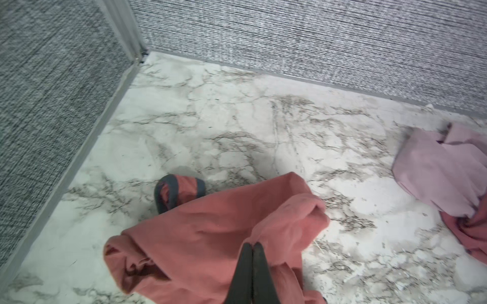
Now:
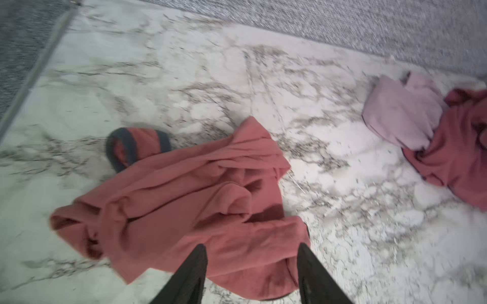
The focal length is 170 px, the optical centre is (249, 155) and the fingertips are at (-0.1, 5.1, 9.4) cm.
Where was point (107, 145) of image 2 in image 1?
[155, 188]
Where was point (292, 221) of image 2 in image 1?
[312, 298]
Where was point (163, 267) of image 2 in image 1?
out of view
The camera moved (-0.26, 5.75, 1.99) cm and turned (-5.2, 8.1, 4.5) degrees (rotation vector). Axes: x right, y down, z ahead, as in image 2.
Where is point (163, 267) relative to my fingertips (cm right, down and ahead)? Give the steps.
In image 1: out of view, so can't triangulate
Depth ≈ 18.8 cm
Right of the camera ≈ -9.6 cm
Down from the camera ≈ 11.6 cm
Offset = (right, down, depth) − fingertips = (-9.6, 11.6, 18.8) − (-0.1, 5.1, 9.4) = (-9.5, 6.5, 9.4) cm
If I closed now, would that point be between the fingertips? no
